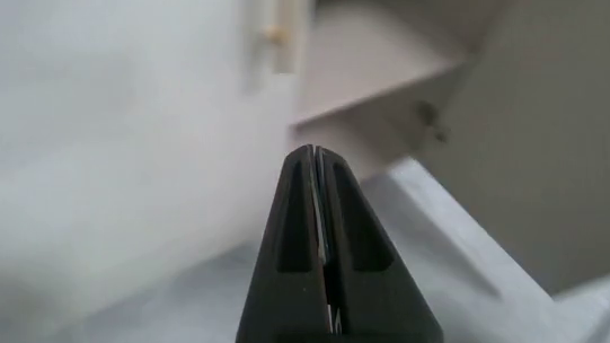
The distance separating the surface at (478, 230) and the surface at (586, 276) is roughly 11.1 inches.
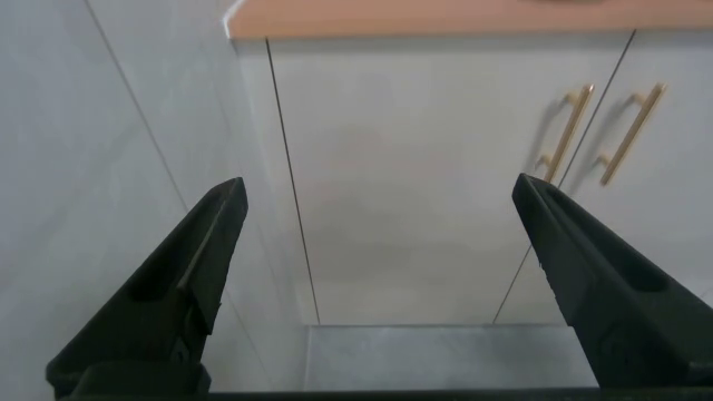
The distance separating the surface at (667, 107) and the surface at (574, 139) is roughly 3.9 inches.
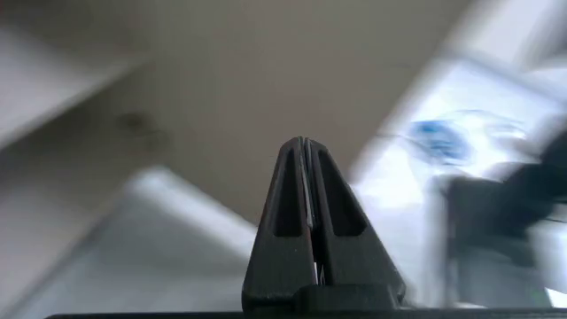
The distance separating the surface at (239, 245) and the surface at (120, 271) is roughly 11.1 inches.
